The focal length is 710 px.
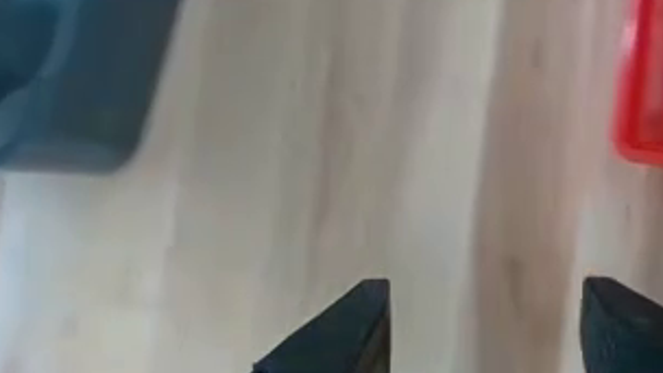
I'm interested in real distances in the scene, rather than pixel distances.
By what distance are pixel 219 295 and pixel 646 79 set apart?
21.0 cm

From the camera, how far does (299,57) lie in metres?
0.330

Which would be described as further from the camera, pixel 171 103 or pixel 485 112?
pixel 171 103

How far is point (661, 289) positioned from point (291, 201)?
0.540 ft

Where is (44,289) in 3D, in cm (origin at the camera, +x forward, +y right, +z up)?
(35.0, -13.2, -4.8)

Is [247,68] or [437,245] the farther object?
[247,68]

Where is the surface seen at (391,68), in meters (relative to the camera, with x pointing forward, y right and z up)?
(0.318, 0.028, 0.053)

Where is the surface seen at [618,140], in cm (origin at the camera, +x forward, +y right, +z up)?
(23.3, 9.9, 1.6)

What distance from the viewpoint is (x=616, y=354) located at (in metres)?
0.085

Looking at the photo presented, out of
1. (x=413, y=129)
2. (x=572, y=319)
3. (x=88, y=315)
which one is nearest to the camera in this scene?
(x=572, y=319)

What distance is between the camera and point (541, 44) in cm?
30.1

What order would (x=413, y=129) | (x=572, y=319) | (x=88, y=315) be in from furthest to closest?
(x=88, y=315) > (x=413, y=129) > (x=572, y=319)

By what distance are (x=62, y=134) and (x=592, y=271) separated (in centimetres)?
21.7

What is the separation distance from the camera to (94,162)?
32.1cm

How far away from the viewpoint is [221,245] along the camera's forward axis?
330 mm

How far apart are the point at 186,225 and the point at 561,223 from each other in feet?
0.554

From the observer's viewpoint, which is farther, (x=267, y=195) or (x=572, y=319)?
(x=267, y=195)

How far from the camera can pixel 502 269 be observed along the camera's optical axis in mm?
295

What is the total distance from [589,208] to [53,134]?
21.4 centimetres

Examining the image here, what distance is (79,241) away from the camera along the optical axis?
34.8cm

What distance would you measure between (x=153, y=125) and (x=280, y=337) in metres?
0.116

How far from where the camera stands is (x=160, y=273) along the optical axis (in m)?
0.336

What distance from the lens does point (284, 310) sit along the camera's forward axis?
12.53 inches
